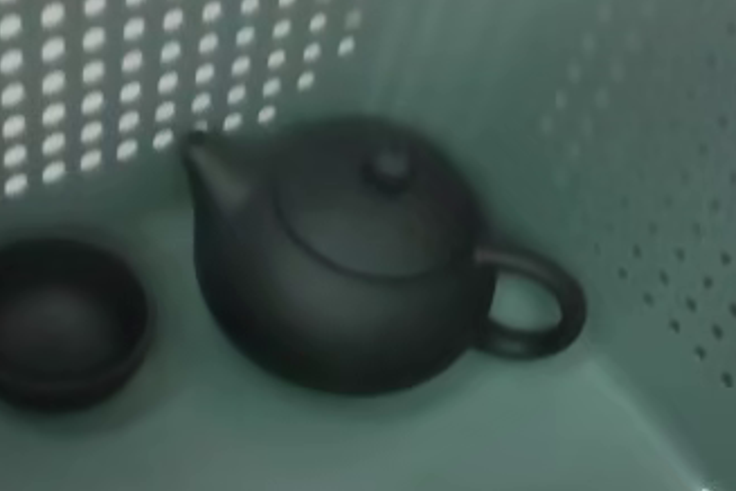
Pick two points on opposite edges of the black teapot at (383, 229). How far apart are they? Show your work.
Real span: about 6.9 cm
Edges: (373, 120), (399, 387)
Span in the image = sqrt((399 - 373)^2 + (387 - 120)^2) = 268 px
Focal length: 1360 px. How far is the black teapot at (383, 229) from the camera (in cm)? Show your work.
Depth = focal length * real span / span in the image = 1360 * 6.9 / 268 = 35.0 cm
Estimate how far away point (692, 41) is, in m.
0.32
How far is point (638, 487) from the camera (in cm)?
37.3
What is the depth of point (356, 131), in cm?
34.9
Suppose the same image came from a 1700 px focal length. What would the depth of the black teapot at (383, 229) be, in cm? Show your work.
Depth = focal length * real span / span in the image = 1700 * 6.9 / 268 = 43.8 cm
